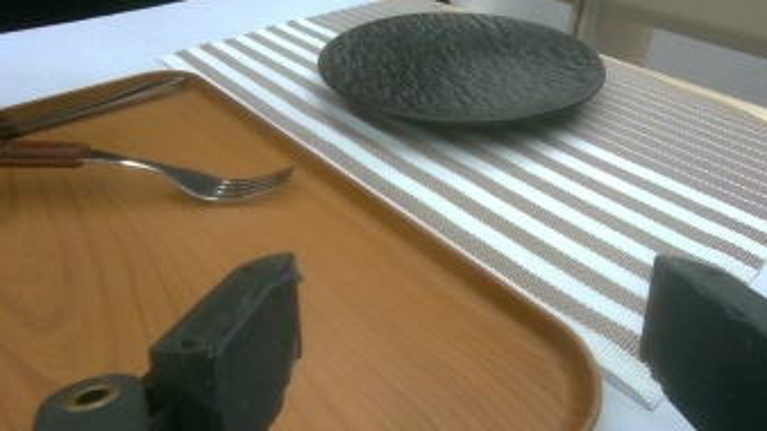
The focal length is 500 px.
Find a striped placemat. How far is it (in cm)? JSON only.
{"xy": [561, 198], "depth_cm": 27.5}
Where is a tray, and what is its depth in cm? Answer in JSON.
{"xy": [441, 409], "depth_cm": 17.5}
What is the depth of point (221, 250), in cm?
23.2
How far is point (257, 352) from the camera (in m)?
0.076
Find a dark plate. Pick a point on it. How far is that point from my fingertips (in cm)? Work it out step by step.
Where the fingertips would meet: at (464, 278), depth ≈ 11.2 cm
Dark plate: at (464, 69), depth ≈ 38.0 cm
Forward = object depth − fingertip depth = 38.0 − 11.2 = 26.8 cm
Right of the fingertips ≈ 2.1 cm
Down from the fingertips ≈ -14.6 cm
Distance = √(forward² + right² + down²) = √(26.8² + 2.1² + (-14.6)²) = 30.6 cm
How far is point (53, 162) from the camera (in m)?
0.255
